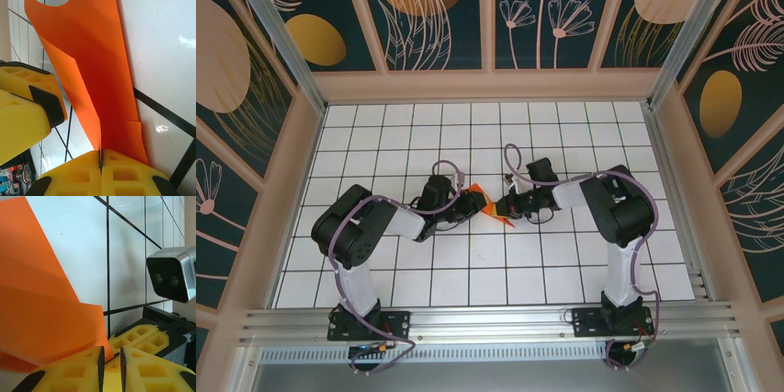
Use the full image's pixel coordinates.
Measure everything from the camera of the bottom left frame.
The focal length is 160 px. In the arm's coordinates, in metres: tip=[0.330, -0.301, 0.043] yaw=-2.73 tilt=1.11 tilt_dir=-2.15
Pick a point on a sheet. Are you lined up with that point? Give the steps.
Sheet: pixel (29, 298)
Spot straight below the gripper: (81, 347)
Error right in the picture: about -0.033 m
Error up in the picture: about 0.032 m
Picture right, in the arm's axes = (cos(yaw), sin(yaw)) = (cos(-2.73), sin(-2.73)) = (-0.916, -0.400)
Picture up, in the arm's axes = (-sin(yaw), cos(yaw)) = (0.400, -0.916)
Move = error right * picture right + error up * picture up = -0.033 * (-0.916, -0.400) + 0.032 * (0.400, -0.916) = (0.043, -0.016) m
Goal = tip + move = (0.330, -0.301) + (0.043, -0.016) = (0.373, -0.317) m
Length of the move = sqrt(0.043^2 + (-0.016)^2) = 0.046 m
Lined up (within 0.02 m)? 0.046 >= 0.02, so no
